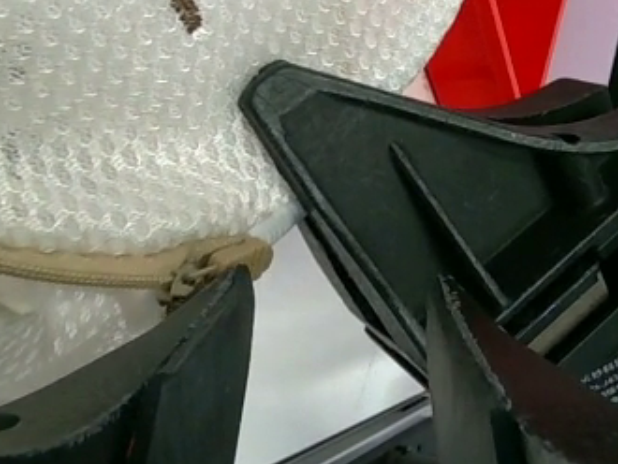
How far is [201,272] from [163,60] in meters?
0.041

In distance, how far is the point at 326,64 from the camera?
0.152 meters

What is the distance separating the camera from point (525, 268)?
0.177 meters

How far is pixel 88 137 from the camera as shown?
12.7 cm

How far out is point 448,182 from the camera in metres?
0.171

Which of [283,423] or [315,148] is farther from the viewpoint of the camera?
[283,423]

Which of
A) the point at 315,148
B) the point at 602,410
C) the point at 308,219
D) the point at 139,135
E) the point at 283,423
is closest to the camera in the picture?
the point at 602,410

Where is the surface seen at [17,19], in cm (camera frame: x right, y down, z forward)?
(-4.2, -3.1, 10.8)

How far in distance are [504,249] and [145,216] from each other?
3.61 inches

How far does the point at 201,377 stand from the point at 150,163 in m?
0.045

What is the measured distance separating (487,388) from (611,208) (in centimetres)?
11.0

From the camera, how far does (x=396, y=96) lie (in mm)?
158

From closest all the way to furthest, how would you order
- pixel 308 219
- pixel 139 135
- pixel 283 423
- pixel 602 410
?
pixel 602 410 → pixel 139 135 → pixel 308 219 → pixel 283 423

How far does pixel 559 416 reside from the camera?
76mm

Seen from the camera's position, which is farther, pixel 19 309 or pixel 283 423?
pixel 283 423

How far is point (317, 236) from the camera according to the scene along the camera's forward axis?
0.180 meters

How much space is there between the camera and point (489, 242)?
7.10 inches

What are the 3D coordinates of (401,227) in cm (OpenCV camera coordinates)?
(2.2, -0.1, 16.9)

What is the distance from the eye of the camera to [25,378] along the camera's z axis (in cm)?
14.8

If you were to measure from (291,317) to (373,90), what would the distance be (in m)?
0.307

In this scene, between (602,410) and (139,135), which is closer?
(602,410)

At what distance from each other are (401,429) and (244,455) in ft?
0.638

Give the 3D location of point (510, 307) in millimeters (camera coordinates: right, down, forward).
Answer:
(48, 18, 172)
